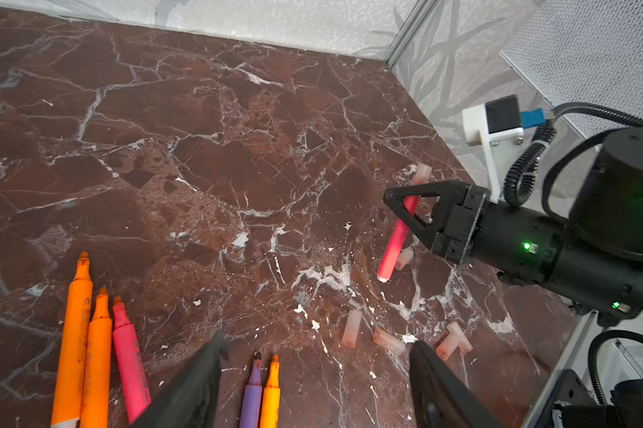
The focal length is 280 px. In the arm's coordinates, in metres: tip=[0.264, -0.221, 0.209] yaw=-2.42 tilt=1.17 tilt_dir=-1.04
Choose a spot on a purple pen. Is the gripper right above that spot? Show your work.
Purple pen: pixel (252, 397)
Where the gripper would land: (215, 402)
Gap right in the image ≈ 0.029 m
Gap up in the image ≈ 0.004 m
Image right, in the arm's axes = (cos(yaw), sin(yaw)) = (cos(-2.42), sin(-2.42)) = (-0.751, -0.661)
Image up, in the arm's axes = (-sin(yaw), cos(yaw)) = (0.661, -0.751)
Move = gap right × image right + gap up × image up = 0.029 × (-0.751, -0.661) + 0.004 × (0.661, -0.751) = (-0.019, -0.022) m
New position = tip + move = (0.264, -0.221) + (-0.019, -0.022) = (0.245, -0.243) m
Length of the move = √((-0.019)² + (-0.022)²) = 0.029 m
Lined up (within 0.02 m)? 0.029 ≥ 0.02, so no
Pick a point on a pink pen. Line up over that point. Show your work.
Pink pen: pixel (126, 342)
Where the gripper would land: (215, 402)
Gap right in the image ≈ -0.079 m
Gap up in the image ≈ 0.035 m
Image right, in the arm's axes = (cos(yaw), sin(yaw)) = (cos(-2.42), sin(-2.42)) = (-0.751, -0.661)
Image up, in the arm's axes = (-sin(yaw), cos(yaw)) = (0.661, -0.751)
Move = gap right × image right + gap up × image up = -0.079 × (-0.751, -0.661) + 0.035 × (0.661, -0.751) = (0.082, 0.026) m
New position = tip + move = (0.264, -0.221) + (0.082, 0.026) = (0.346, -0.195) m
Length of the move = √(0.082² + 0.026²) = 0.086 m
Lined up before the move (within 0.02 m)? 0.086 ≥ 0.02, so no
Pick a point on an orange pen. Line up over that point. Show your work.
Orange pen: pixel (66, 412)
Where the gripper would land: (215, 402)
Gap right in the image ≈ -0.099 m
Gap up in the image ≈ -0.007 m
Image right, in the arm's axes = (cos(yaw), sin(yaw)) = (cos(-2.42), sin(-2.42)) = (-0.751, -0.661)
Image up, in the arm's axes = (-sin(yaw), cos(yaw)) = (0.661, -0.751)
Move = gap right × image right + gap up × image up = -0.099 × (-0.751, -0.661) + (-0.007) × (0.661, -0.751) = (0.070, 0.071) m
New position = tip + move = (0.264, -0.221) + (0.070, 0.071) = (0.334, -0.150) m
Length of the move = √(0.070² + 0.071²) = 0.100 m
Lined up before the move (within 0.02 m)? 0.100 ≥ 0.02, so no
